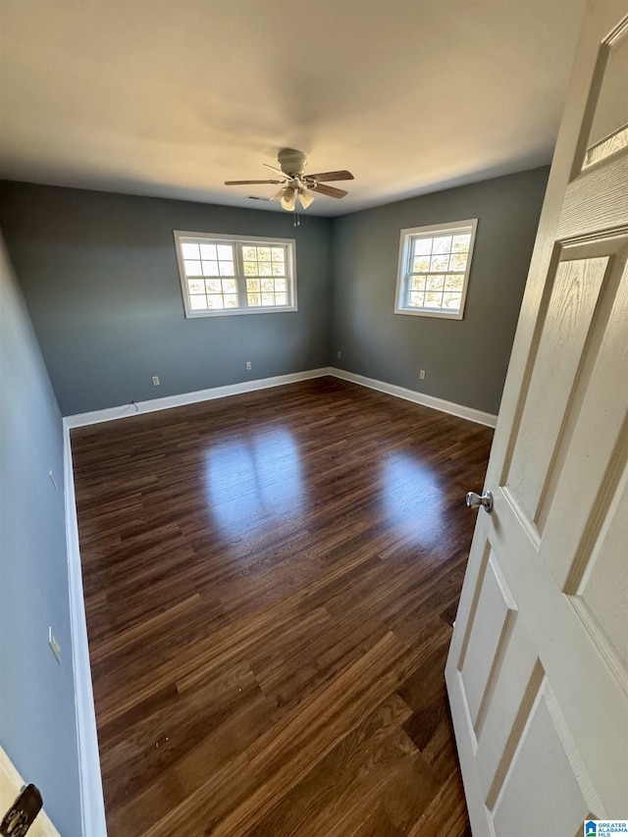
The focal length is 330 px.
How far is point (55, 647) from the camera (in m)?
1.143
